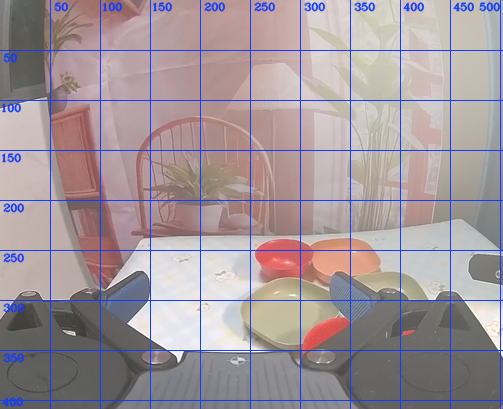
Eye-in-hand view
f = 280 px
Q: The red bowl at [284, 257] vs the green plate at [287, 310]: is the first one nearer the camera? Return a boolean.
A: false
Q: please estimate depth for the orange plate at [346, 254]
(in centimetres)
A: ~58.9 cm
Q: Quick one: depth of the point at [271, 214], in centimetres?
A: ~77.9 cm
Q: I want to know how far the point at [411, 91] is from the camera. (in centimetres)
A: ~60.1 cm
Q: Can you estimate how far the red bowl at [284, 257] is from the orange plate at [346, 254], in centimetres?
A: ~13.9 cm
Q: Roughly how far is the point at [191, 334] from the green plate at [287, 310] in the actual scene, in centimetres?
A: ~16.5 cm
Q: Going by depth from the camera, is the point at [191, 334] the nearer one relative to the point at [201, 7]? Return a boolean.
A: true
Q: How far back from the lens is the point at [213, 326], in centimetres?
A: ~43.2 cm
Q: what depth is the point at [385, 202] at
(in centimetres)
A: ~72.1 cm
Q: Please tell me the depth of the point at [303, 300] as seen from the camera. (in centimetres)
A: ~46.7 cm
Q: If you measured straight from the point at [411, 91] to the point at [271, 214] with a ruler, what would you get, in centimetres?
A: ~51.2 cm
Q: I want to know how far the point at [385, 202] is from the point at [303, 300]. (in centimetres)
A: ~41.7 cm
